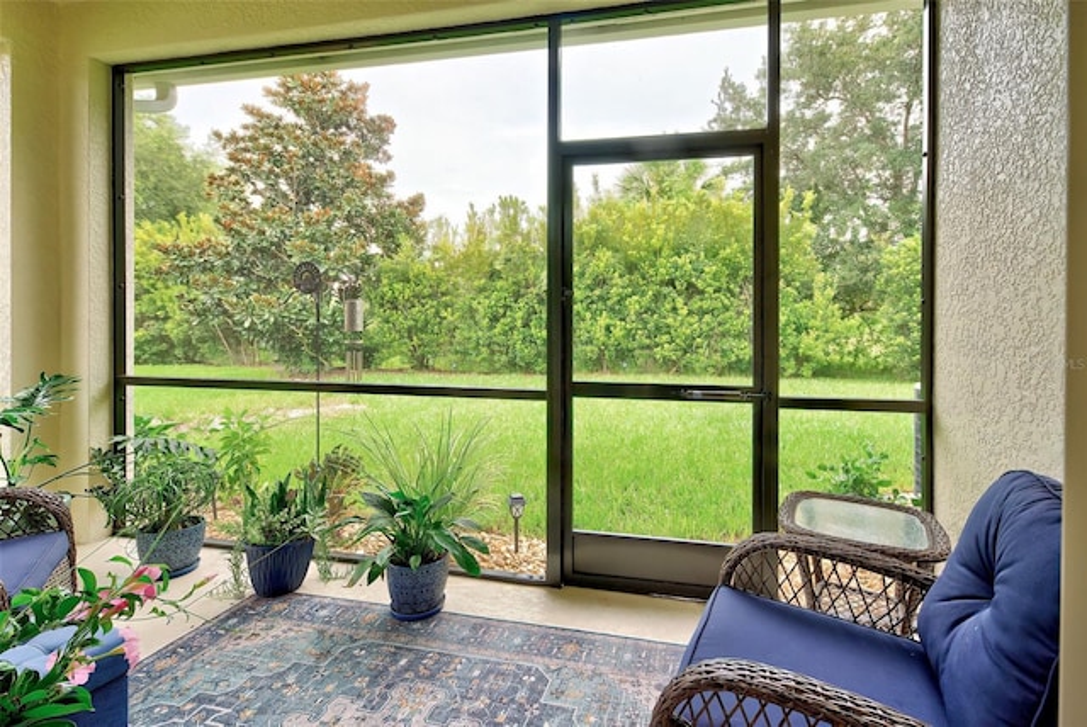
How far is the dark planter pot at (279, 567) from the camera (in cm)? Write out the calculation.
Edge pixels: (244, 549), (314, 549)
Real size: about 32.2 cm
Size in pixels = 314 - 244 = 70 px
Focal length: about 560 px
Depth = focal length * real size / size in pixels = 560 * 32.2 / 70 = 257.6 cm
